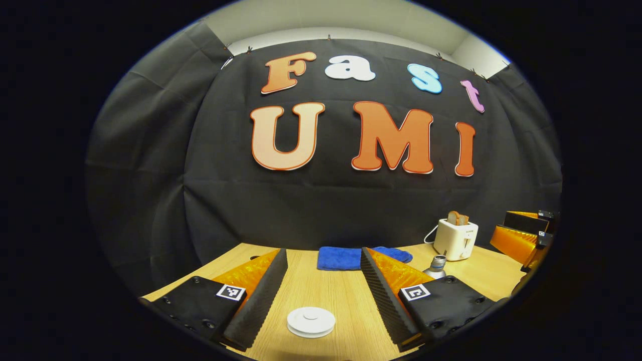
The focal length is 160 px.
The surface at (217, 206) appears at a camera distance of 61 cm.
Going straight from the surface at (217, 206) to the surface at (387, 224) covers 75 cm.
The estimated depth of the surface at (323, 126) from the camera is 60 cm.
